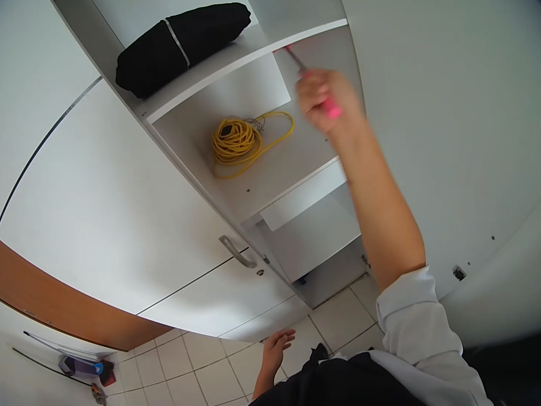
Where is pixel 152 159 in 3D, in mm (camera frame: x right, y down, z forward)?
(-169, -64, 290)

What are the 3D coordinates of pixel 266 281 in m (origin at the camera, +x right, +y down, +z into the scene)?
(-0.012, 0.247, 0.684)

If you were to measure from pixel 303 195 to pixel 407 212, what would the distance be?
0.355 m

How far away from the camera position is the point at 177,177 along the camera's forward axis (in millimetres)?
325

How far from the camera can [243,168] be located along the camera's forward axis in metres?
0.641

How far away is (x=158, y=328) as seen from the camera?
139.8 centimetres

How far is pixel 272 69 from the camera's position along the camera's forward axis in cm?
71.8

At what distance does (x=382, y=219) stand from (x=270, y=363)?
0.403 m

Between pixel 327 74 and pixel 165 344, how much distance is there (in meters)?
1.946

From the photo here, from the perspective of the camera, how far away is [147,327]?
133.4 centimetres

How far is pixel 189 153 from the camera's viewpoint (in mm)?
700

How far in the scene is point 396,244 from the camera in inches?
9.00

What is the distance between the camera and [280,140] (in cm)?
66.1

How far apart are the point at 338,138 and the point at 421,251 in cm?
17.1

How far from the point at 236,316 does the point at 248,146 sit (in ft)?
1.985

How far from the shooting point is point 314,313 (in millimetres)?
1244

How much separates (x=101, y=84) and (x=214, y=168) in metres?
0.501

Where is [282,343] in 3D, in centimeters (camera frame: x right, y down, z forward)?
(3.0, 32.2, 45.0)
